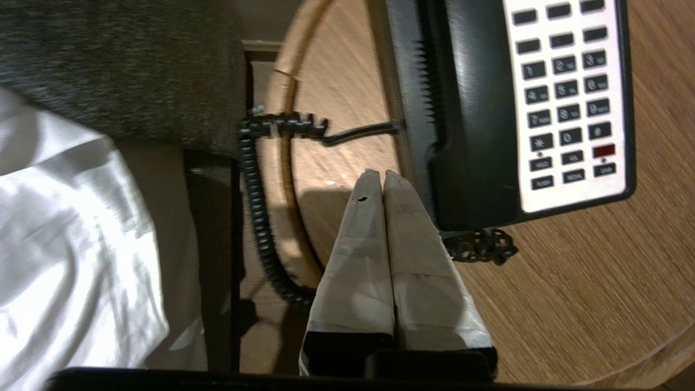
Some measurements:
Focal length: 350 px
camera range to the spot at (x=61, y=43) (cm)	23.3
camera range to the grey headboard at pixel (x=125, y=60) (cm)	30.5
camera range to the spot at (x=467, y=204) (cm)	20.9
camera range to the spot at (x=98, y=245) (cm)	27.0
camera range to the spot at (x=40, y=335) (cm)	24.2
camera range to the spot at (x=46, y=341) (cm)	24.6
